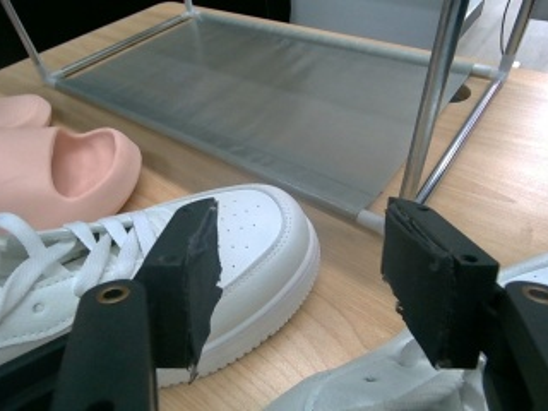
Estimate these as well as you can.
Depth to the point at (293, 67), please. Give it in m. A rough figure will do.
0.45 m.
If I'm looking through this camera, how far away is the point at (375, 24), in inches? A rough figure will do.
61 in.
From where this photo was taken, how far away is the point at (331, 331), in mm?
218 mm.
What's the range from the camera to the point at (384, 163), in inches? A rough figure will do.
12 in.
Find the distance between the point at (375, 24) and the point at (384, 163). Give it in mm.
1479 mm.
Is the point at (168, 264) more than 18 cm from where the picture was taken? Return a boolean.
False
